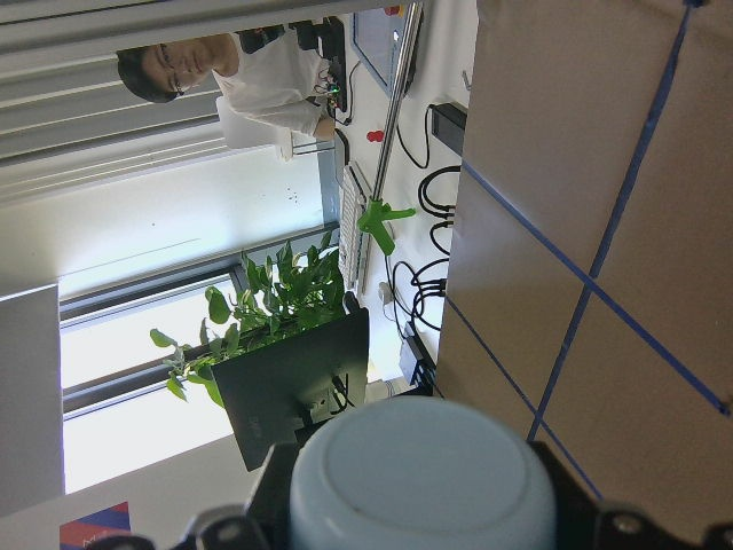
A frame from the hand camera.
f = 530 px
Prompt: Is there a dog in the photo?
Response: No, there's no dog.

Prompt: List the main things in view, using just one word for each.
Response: person, plant, monitor, keyboard, cables, window, tape

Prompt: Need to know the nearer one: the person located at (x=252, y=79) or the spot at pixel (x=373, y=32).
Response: spot at pixel (x=373, y=32)

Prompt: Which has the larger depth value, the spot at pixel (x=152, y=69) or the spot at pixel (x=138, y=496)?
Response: spot at pixel (x=138, y=496)

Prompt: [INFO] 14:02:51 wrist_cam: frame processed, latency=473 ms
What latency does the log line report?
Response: The log line reports a latency of 473 ms.

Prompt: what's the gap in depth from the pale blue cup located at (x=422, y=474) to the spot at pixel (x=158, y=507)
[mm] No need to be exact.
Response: 2343

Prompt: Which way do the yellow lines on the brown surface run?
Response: They're blue, not yellow, and they cross.

